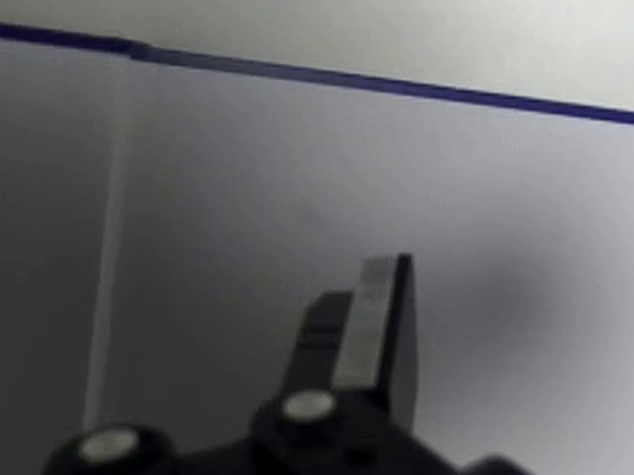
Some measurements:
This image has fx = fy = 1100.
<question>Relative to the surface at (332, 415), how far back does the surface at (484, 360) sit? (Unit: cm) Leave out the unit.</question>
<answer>20.7</answer>
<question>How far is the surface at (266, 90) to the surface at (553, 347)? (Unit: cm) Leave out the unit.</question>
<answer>11.2</answer>
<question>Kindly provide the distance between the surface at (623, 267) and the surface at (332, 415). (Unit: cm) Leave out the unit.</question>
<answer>22.2</answer>
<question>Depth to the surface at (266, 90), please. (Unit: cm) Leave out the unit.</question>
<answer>30.3</answer>
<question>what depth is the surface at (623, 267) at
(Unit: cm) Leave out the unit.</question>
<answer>31.6</answer>
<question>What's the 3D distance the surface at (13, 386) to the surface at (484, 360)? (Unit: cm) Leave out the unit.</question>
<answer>12.9</answer>
